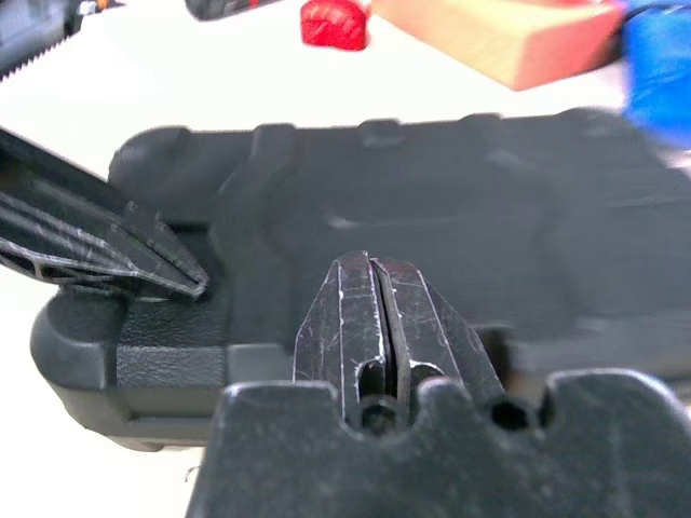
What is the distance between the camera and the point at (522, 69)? 32.4 cm
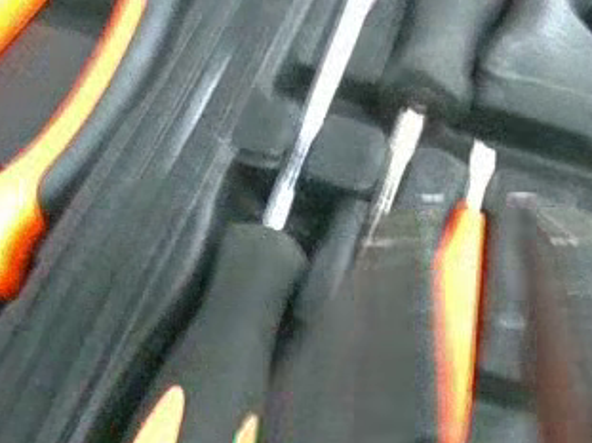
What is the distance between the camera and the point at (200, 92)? 17.2 cm
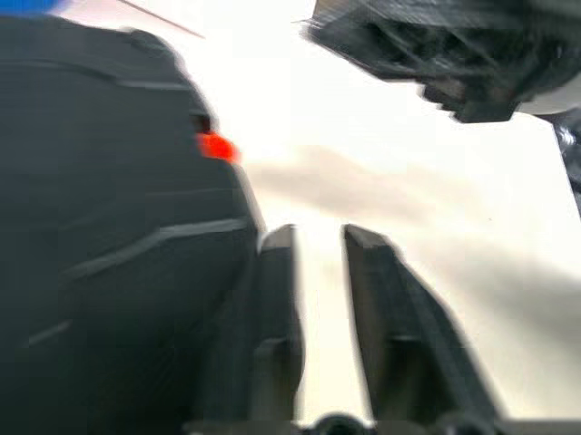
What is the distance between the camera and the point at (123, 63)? 16.3 cm
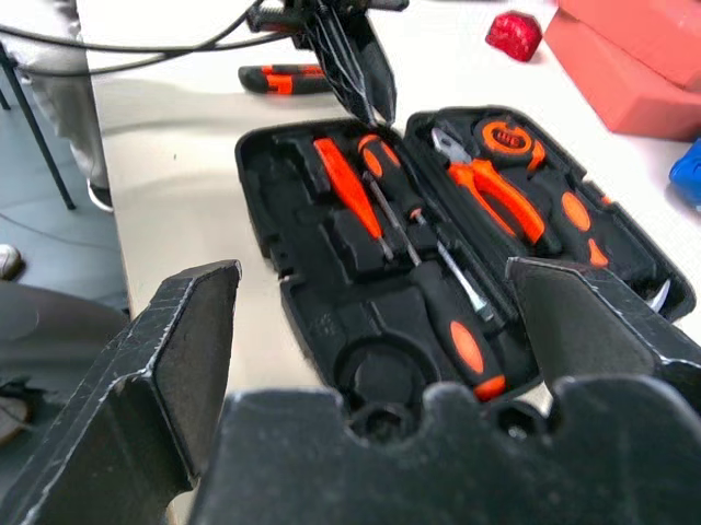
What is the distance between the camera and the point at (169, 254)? 26.9 cm
